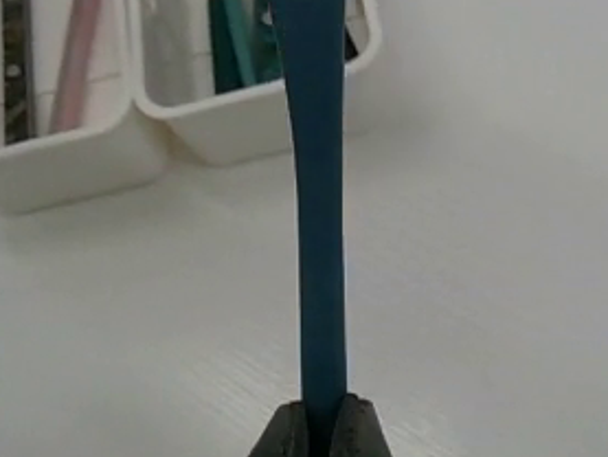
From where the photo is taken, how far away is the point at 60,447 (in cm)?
35.4

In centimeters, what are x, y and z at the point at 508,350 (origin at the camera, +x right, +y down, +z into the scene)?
(7.9, 4.7, 32.9)

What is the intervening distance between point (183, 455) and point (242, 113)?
13.6 cm

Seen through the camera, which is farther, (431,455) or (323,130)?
(431,455)

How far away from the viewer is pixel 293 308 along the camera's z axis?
35.7 centimetres

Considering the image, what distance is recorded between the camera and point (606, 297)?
0.329m

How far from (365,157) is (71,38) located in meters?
0.162

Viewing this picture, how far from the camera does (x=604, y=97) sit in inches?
14.40

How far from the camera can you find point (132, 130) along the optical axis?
0.354 meters

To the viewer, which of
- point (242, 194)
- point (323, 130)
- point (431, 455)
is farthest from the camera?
point (242, 194)

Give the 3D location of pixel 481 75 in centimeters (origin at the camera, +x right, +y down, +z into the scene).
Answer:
(7.8, -6.6, 38.4)

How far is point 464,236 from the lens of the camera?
0.354 metres

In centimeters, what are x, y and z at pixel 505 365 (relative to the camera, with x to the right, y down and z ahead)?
(7.8, 5.3, 32.6)

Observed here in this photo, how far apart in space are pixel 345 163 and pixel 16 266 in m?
0.154

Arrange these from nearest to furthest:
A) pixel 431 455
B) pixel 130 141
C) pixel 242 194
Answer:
pixel 431 455 → pixel 130 141 → pixel 242 194

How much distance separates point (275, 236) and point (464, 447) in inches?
4.73

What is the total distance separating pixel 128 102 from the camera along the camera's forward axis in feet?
1.129

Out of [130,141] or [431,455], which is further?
[130,141]

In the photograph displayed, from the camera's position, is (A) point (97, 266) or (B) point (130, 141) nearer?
(B) point (130, 141)

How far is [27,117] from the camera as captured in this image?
41.5cm

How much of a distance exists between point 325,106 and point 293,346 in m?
0.232

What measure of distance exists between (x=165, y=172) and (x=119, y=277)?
0.173ft

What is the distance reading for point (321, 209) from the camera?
0.133 metres
